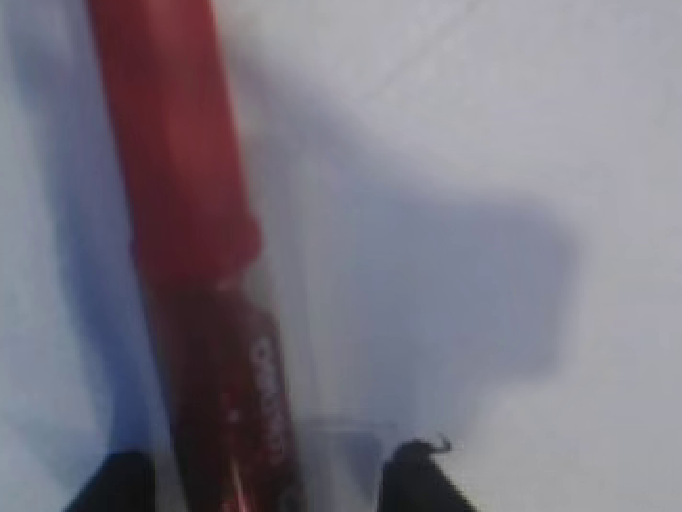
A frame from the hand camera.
Need depth of the point at (629, 463) from the camera. (in millimeters)

Around 132 mm.

Need depth of the point at (303, 246) from the camera. (in millimeters)

Around 108 mm.

Need depth of the point at (656, 488) from the camera. (in millimeters)

Around 135 mm.

Need depth of the point at (650, 394) from the camera. (in millimeters)

Around 128 mm.

Need depth of the point at (269, 246) from the camera. (in millimeters)

Around 107 mm.

Need depth of the point at (606, 411) from the camera. (in millimeters)

Around 128 mm.

